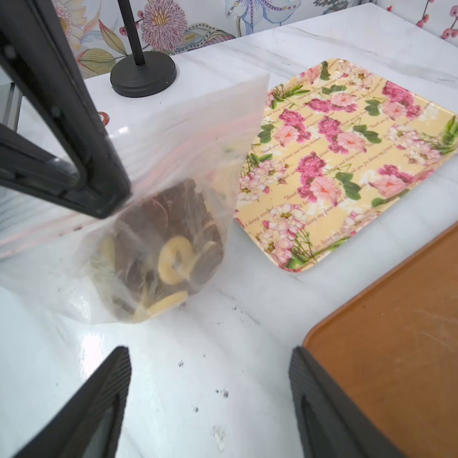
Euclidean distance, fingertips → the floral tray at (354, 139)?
12.4in
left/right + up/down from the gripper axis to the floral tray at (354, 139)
right: 6.8in / up: 1.2in
